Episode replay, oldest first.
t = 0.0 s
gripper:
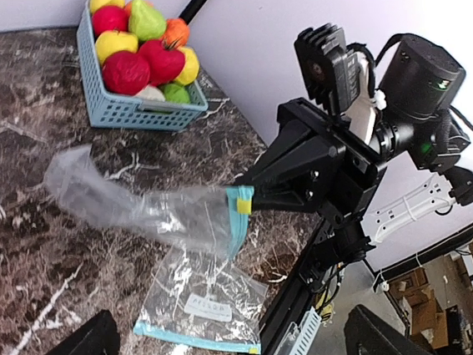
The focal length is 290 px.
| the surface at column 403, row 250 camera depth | 728 mm |
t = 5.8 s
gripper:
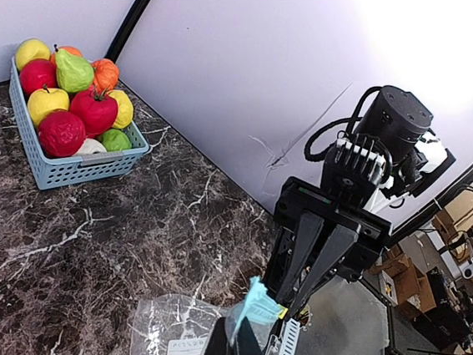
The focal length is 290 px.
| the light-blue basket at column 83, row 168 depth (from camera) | 422 mm |
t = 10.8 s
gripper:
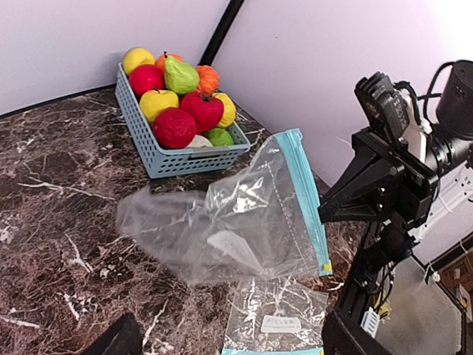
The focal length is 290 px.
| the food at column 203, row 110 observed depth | 492 mm |
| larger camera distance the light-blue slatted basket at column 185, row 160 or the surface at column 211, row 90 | The surface at column 211, row 90 |
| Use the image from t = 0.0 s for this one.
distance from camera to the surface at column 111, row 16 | 413 mm |
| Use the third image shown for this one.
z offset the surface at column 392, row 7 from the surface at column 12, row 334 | 332 mm |
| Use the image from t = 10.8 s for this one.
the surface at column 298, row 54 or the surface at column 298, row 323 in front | The surface at column 298, row 323 |
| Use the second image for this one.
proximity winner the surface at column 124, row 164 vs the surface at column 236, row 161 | The surface at column 124, row 164 |
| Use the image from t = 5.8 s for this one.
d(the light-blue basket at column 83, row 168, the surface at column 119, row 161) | 73 mm |
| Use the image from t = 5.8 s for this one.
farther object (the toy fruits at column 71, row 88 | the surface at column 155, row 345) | The toy fruits at column 71, row 88 |
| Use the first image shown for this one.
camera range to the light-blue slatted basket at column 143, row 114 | 450 mm |
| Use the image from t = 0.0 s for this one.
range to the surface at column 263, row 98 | 786 mm |
